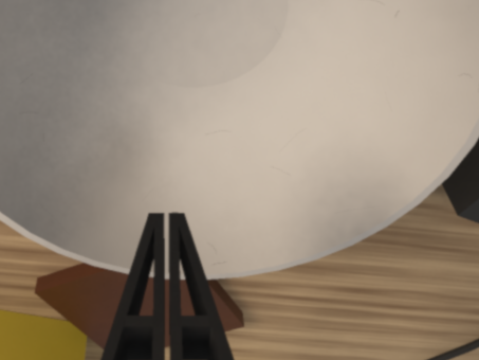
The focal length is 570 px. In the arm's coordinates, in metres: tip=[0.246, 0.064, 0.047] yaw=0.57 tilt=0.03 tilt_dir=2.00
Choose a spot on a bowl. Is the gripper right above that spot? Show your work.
Bowl: pixel (208, 54)
Where the gripper would land: (164, 39)
Error right in the image: about 0.016 m
Error up in the image: about -0.007 m
Image right, in the arm's axes = (cos(yaw), sin(yaw)) = (cos(0.57), sin(0.57)) = (0.842, 0.540)
Image up, in the arm's axes = (-sin(yaw), cos(yaw)) = (-0.540, 0.842)
Move = error right * image right + error up * image up = 0.016 * (0.842, 0.540) + (-0.007) * (-0.540, 0.842) = (0.017, 0.003) m
New position = tip + move = (0.246, 0.064) + (0.017, 0.003) = (0.263, 0.067) m
Length of the move = sqrt(0.017^2 + 0.003^2) = 0.017 m
Lined up (within 0.02 m)? 0.017 < 0.02, so yes
